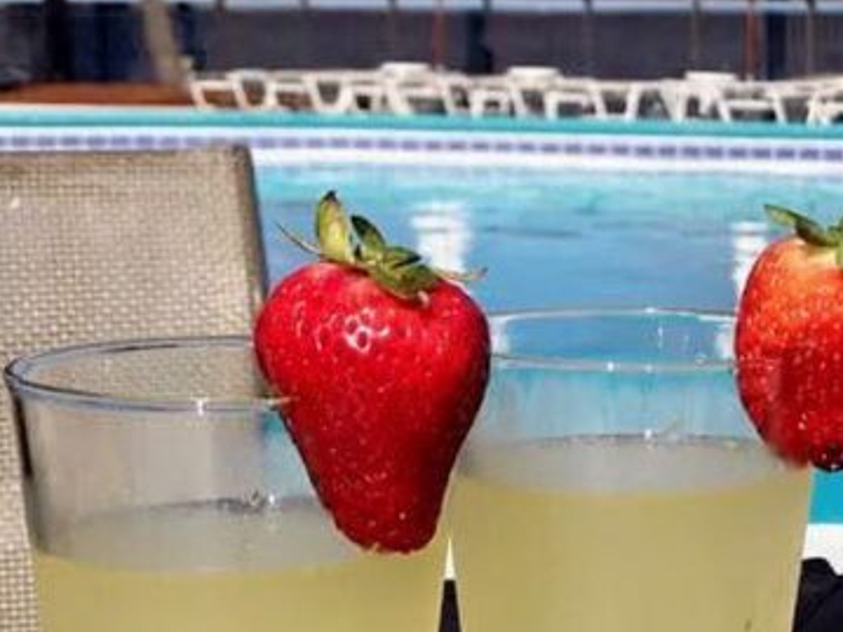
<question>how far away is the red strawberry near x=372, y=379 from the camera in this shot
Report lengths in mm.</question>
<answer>565</answer>
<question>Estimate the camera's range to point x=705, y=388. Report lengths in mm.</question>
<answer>623</answer>
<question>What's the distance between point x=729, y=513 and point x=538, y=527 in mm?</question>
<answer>32</answer>
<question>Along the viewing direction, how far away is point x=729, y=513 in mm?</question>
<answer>616</answer>
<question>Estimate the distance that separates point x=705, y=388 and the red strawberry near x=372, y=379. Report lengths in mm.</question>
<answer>75</answer>
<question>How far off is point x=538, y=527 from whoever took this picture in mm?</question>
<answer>607</answer>
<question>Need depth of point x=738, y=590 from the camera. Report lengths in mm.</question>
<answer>620</answer>
